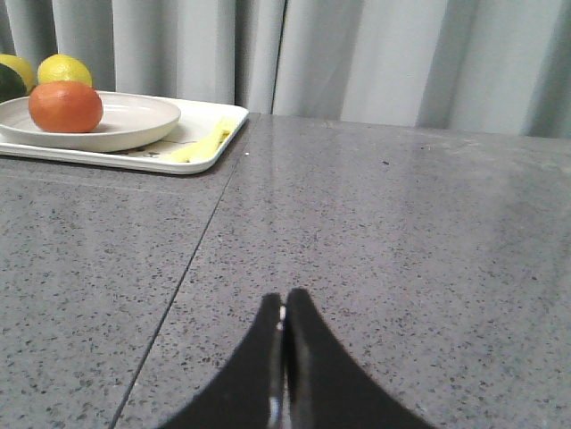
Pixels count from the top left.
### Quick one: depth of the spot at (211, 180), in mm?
408

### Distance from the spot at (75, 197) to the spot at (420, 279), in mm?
273

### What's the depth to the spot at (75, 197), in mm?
357

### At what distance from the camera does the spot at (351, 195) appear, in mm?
396

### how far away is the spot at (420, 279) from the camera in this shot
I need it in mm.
278

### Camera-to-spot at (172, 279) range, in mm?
261

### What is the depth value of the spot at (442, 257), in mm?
303

